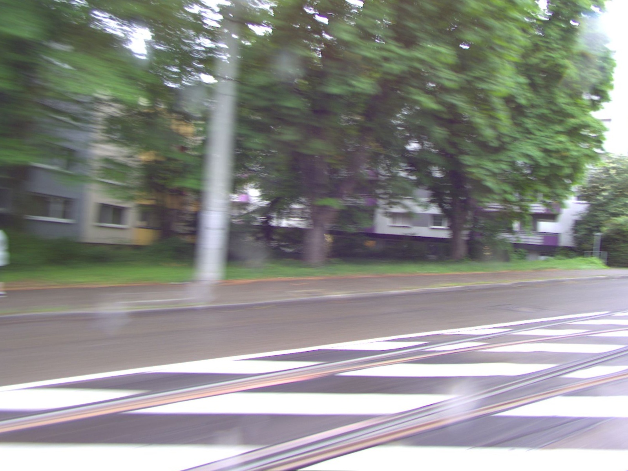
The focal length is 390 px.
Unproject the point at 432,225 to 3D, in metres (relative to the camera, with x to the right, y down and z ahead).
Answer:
(11.58, -0.97, 37.85)

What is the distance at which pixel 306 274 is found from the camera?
1289 centimetres

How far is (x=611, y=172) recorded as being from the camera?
2814cm

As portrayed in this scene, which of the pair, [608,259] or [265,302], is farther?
[608,259]

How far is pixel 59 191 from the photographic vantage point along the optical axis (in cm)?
2198

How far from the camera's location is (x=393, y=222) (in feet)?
130

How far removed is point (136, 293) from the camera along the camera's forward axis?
29.1ft

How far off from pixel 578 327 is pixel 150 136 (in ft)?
36.2

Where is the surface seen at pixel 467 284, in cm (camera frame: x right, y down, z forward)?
(522, 160, 1318)

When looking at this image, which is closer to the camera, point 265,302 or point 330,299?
point 265,302

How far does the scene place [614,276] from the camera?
1708cm

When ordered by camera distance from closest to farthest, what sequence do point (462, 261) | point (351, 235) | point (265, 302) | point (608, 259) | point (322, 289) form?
point (265, 302) → point (322, 289) → point (462, 261) → point (608, 259) → point (351, 235)

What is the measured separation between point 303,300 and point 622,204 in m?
27.9

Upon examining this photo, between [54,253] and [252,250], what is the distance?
419 inches

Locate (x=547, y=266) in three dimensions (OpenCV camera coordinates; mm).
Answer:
(12048, 1530, 19956)

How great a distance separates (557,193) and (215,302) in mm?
18229

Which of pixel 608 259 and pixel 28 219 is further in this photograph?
pixel 608 259

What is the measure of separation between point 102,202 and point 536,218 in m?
34.1

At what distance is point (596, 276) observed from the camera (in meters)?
17.1

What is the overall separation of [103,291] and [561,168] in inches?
746

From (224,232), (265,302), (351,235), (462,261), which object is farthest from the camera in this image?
(351,235)

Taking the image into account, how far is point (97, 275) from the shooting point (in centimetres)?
1022

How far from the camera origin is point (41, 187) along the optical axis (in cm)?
2095
